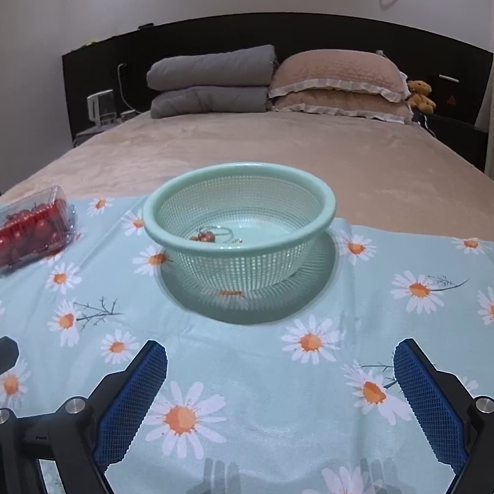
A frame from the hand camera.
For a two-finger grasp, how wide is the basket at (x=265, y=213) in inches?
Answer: 6.6
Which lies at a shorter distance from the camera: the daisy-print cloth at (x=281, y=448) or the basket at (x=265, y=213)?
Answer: daisy-print cloth
